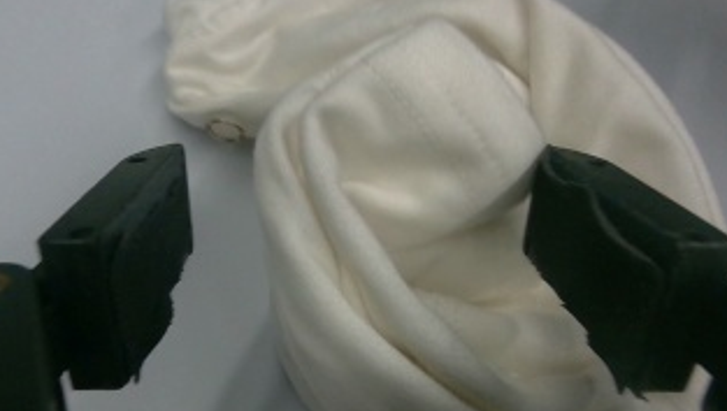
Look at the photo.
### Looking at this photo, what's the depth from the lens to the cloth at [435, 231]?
3.7 inches

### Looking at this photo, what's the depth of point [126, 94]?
6.5 inches

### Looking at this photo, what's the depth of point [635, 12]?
9.6 inches

